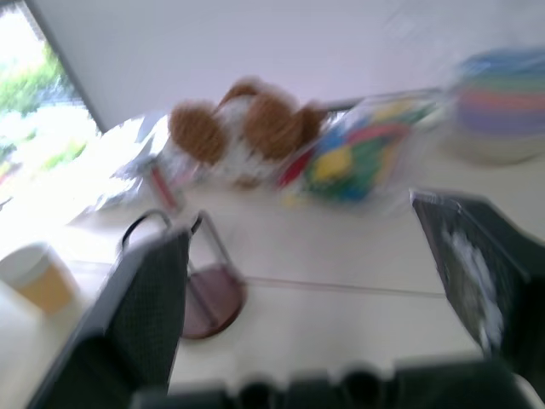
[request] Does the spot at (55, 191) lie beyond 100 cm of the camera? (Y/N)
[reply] N
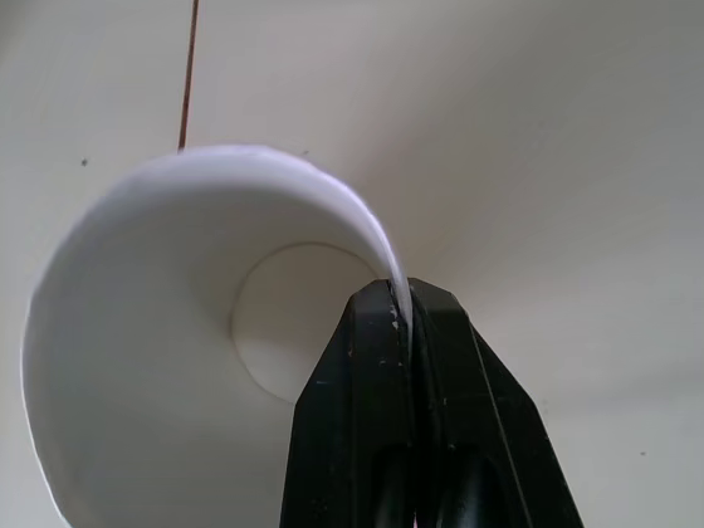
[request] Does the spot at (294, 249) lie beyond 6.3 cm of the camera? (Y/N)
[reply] Y
